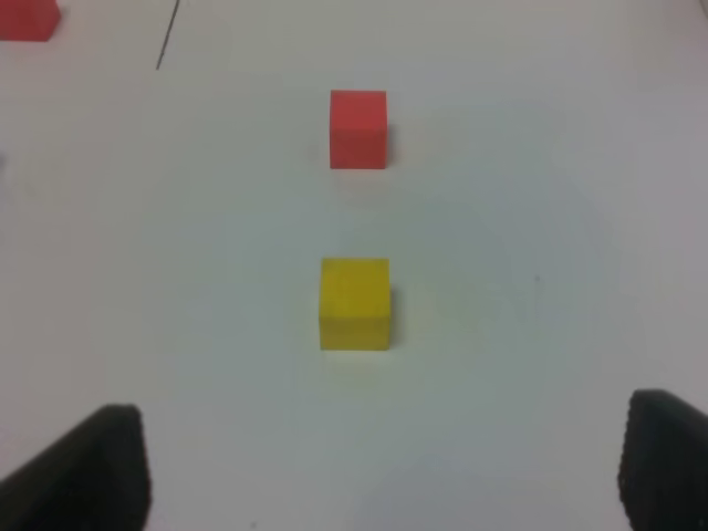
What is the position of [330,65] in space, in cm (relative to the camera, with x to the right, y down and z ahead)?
(-2.2, -16.8, 56.5)

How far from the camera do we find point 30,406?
1.228 ft

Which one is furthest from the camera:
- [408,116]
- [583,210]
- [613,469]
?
[408,116]

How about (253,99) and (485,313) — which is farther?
(253,99)

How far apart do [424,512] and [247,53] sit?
40.3 centimetres

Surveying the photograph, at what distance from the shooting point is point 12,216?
18.11 inches

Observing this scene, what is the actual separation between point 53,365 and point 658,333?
14.00 inches

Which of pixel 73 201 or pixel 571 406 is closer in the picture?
pixel 571 406

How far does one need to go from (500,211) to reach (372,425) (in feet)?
0.599

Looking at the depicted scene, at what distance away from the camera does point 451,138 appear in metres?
0.512

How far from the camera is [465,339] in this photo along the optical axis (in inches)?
15.92

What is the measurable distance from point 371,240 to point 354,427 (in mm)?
134

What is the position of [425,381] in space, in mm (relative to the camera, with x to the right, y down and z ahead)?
(39, 66, 387)

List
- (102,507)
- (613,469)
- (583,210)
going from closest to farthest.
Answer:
(102,507) < (613,469) < (583,210)

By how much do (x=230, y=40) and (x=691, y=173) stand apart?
38.4 cm

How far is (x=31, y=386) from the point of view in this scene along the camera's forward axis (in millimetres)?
382

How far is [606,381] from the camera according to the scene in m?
0.388

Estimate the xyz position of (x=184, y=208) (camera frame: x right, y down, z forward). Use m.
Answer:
(-0.119, -0.040, 0.466)

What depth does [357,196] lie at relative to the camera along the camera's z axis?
47.5cm

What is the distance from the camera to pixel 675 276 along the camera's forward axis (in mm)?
434

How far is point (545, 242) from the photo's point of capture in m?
0.450

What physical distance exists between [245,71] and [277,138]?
8.7 centimetres

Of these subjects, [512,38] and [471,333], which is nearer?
[471,333]
